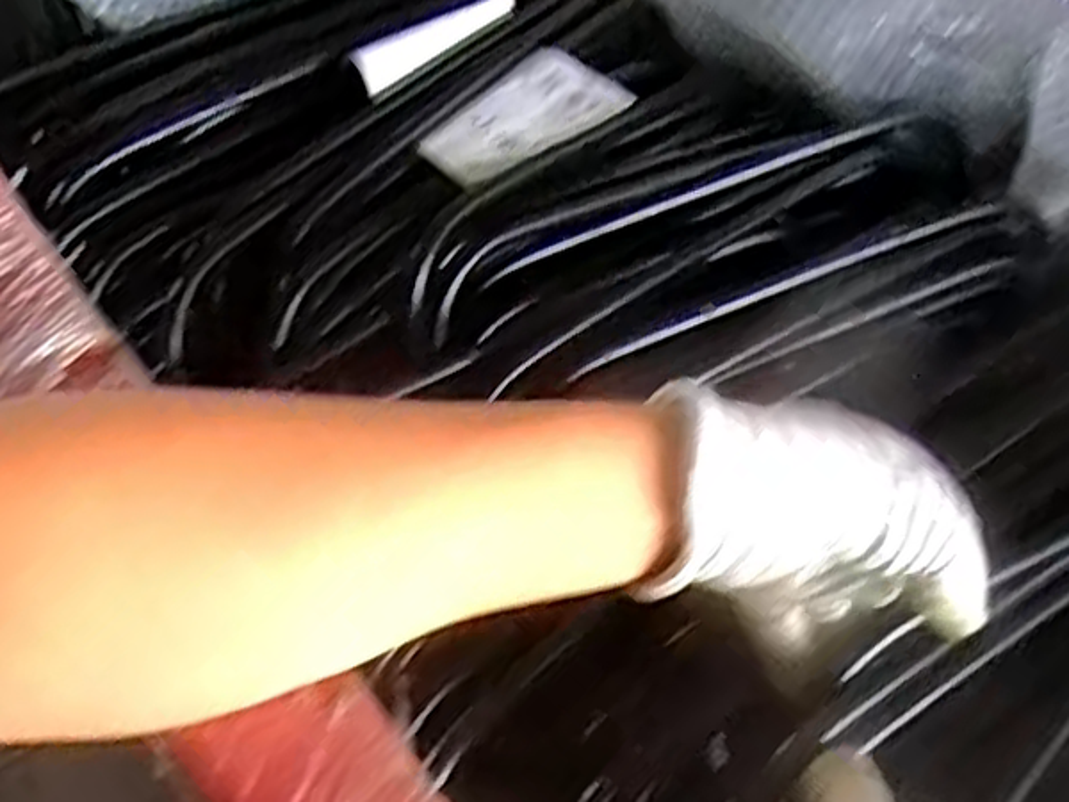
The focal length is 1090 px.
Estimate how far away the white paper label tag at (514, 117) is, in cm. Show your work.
Edge pixels: (433, 165), (601, 72)
Real size ≈ 9.5 cm
Size in the image = √((601 - 433)² + (165 - 72)²) = 192 px
Distance = focal length · real size / size in the image = 1090 · 9.5 / 192 = 53.9 cm
